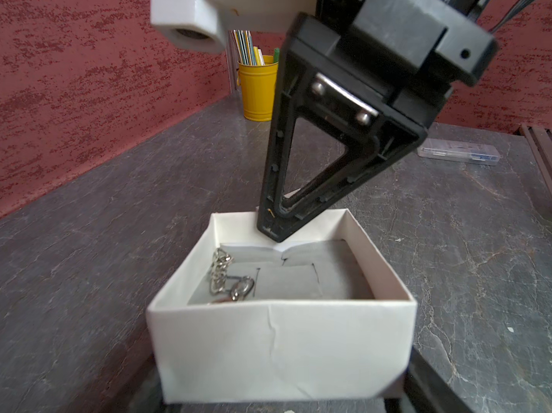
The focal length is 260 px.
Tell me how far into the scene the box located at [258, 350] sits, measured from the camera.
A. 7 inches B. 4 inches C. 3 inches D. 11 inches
C
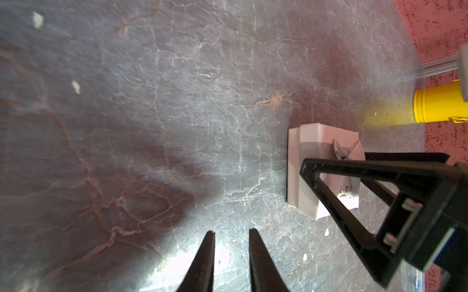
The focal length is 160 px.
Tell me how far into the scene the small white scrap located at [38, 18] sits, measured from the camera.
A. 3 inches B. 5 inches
A
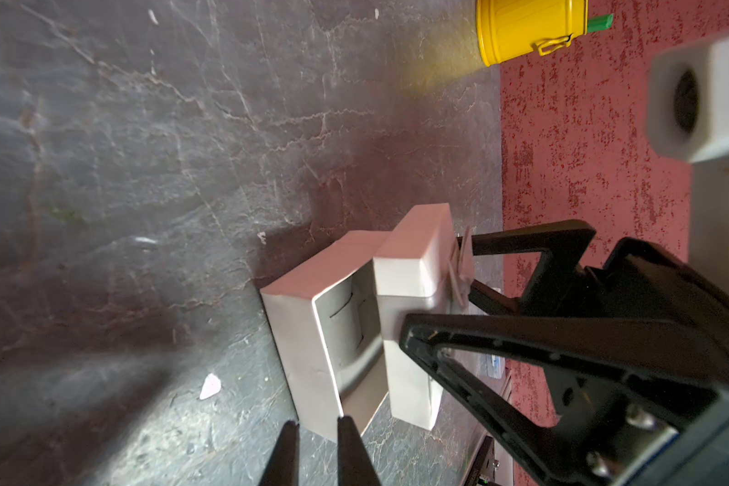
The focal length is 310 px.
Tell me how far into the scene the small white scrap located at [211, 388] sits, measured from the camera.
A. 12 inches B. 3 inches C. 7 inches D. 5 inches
D
